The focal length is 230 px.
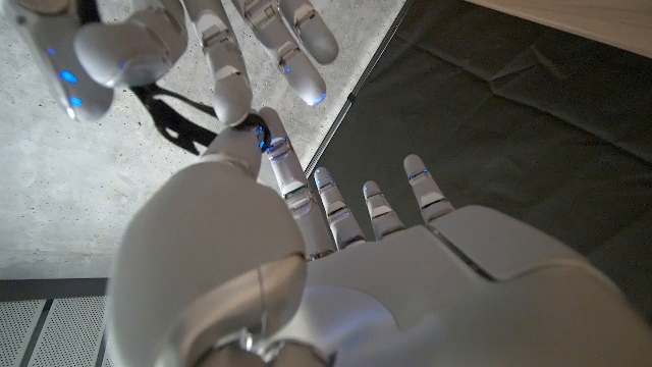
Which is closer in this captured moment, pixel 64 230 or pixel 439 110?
pixel 439 110

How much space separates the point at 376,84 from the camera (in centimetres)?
73.6

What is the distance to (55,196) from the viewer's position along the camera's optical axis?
740 mm

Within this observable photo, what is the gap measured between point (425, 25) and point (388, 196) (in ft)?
1.460

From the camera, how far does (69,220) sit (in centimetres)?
81.0

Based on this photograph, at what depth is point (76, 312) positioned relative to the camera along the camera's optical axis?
921 mm

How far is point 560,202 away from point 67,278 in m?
1.619

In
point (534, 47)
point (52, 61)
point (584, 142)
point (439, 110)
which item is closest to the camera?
point (52, 61)

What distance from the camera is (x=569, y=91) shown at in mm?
385

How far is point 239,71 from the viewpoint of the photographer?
11.2 centimetres

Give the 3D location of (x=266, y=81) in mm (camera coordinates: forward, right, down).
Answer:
(723, -174, -317)

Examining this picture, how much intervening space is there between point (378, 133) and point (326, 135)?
26.6cm

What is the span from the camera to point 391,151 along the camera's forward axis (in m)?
0.641

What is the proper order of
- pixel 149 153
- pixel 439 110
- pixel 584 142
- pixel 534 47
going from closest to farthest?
pixel 584 142 < pixel 534 47 < pixel 439 110 < pixel 149 153

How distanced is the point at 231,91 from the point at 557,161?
513mm

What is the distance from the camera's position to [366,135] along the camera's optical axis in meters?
0.732

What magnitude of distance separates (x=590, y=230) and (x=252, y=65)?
800 mm

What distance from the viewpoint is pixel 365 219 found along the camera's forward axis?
670 millimetres

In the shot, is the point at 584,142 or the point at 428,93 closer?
the point at 584,142

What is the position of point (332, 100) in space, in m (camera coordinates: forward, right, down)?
(0.841, 0.043, -0.303)

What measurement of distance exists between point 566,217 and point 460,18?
471 millimetres

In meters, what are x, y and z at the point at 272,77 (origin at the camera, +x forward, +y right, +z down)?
(0.722, -0.154, -0.325)

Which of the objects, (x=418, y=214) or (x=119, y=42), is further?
(x=418, y=214)
